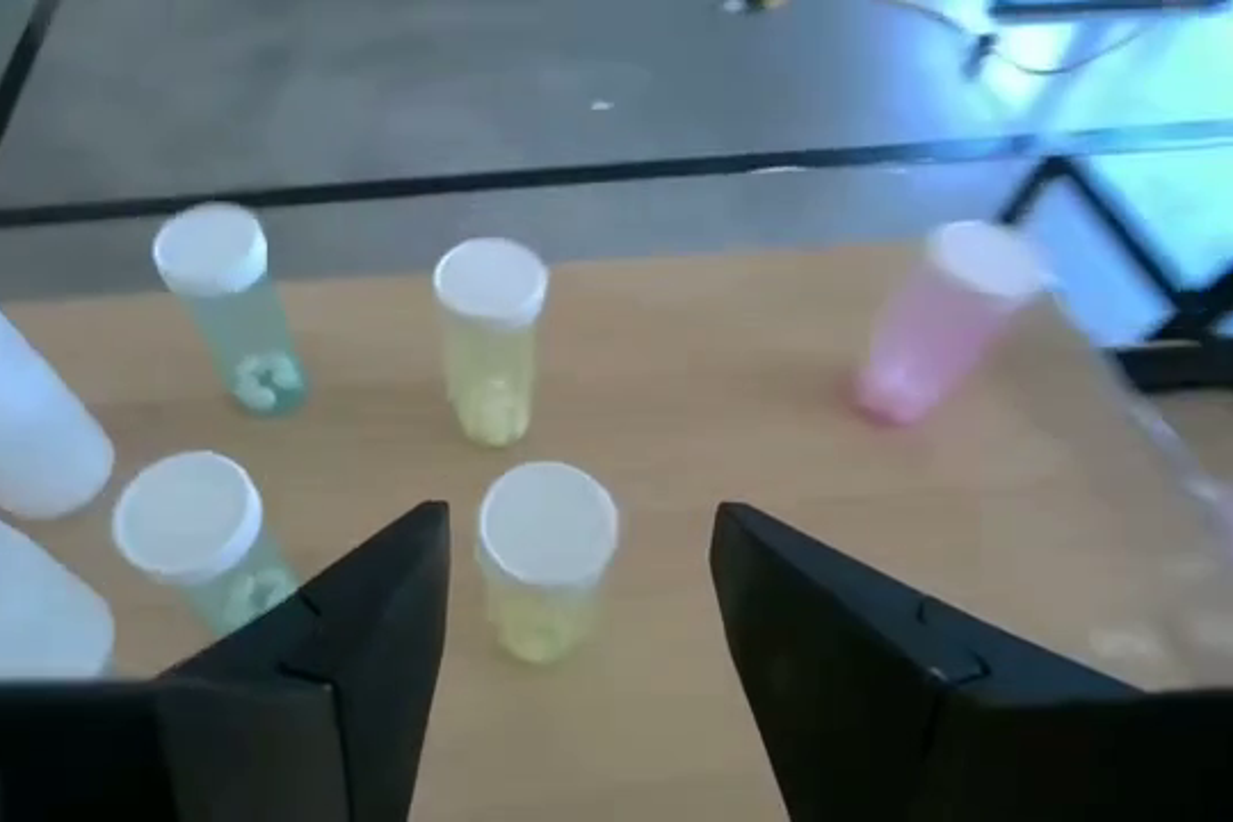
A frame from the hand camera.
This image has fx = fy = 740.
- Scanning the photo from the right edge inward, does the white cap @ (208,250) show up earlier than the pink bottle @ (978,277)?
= no
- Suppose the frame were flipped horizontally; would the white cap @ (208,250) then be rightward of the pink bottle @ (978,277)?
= yes
